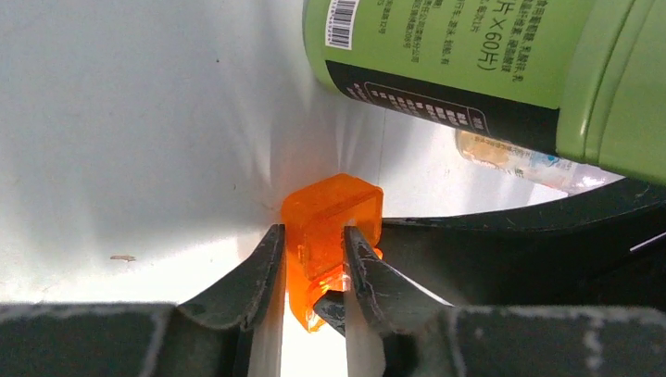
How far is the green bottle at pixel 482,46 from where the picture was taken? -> about 92 millimetres
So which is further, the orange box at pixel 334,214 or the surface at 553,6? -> the orange box at pixel 334,214
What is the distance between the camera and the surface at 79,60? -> about 89 millimetres
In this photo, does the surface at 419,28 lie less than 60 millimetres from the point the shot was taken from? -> no
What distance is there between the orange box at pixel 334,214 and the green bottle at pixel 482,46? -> about 78 millimetres
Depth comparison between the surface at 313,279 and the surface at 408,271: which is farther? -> the surface at 408,271
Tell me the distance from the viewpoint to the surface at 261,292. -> about 86 millimetres
